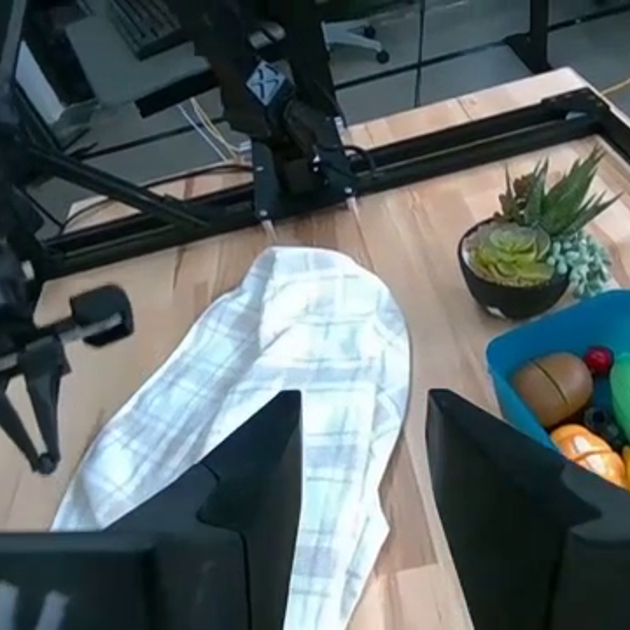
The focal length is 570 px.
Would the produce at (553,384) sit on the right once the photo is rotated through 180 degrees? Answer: no
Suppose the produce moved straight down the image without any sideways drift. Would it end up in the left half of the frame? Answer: no
